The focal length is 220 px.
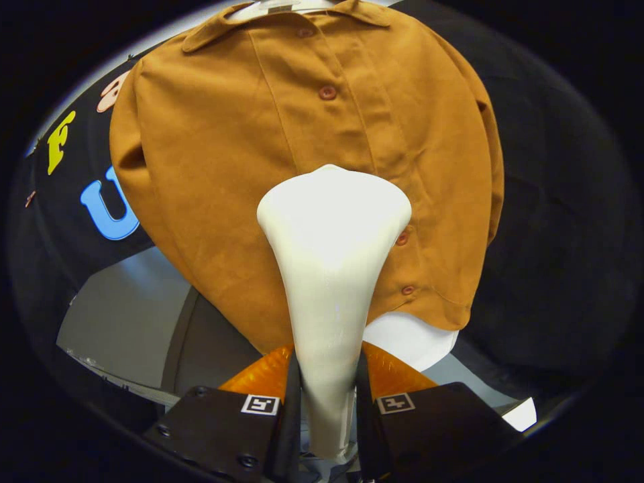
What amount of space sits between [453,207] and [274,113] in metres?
0.213

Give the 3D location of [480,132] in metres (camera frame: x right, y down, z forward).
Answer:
(0.180, -0.148, 0.172)

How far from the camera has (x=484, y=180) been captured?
19.7 centimetres

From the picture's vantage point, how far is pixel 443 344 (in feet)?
1.058

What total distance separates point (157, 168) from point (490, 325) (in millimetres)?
988

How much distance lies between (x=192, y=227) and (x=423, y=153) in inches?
9.40

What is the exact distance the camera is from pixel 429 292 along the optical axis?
0.256 meters

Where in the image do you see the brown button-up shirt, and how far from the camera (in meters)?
[270, 155], 0.175 meters

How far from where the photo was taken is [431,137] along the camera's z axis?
0.179m

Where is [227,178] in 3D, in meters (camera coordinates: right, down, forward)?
(-0.085, -0.065, 0.178)

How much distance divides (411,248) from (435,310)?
0.122 meters

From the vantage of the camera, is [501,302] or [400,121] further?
[501,302]

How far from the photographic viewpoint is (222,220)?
0.190 m

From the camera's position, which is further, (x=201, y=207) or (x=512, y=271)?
(x=512, y=271)

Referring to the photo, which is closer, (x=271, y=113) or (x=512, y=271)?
(x=271, y=113)

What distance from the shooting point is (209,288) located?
0.193 meters

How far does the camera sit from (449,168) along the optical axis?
0.194 m

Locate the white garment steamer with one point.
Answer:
(331, 269)

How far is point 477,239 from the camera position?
22.6cm
